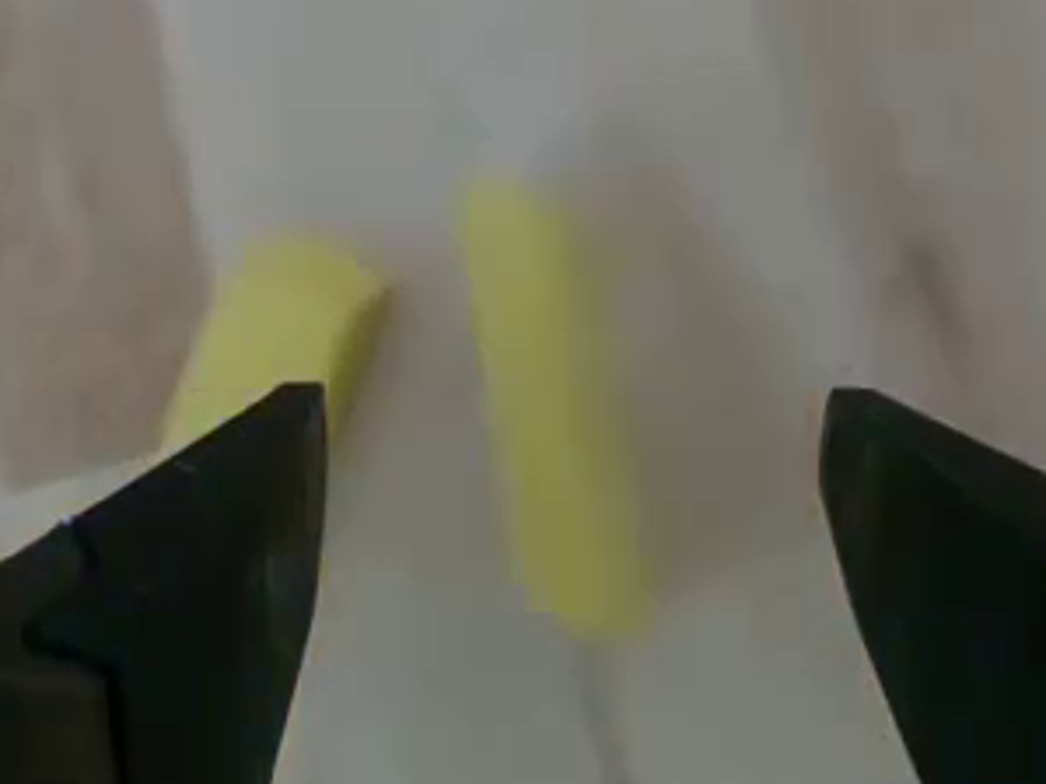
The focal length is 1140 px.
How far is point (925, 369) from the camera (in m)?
0.135
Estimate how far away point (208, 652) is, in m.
0.074
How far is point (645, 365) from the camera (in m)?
0.147
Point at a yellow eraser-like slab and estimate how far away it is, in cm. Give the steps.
Position in the image: (533, 292)
Opposite edges: (516, 185), (591, 637)
Apparent span = sqrt((591 - 516)^2 + (637 - 185)^2) = 458 px
Actual span ≈ 6.0 cm
Distance = focal length * actual span / apparent span = 1140 * 6.0 / 458 = 14.9 cm
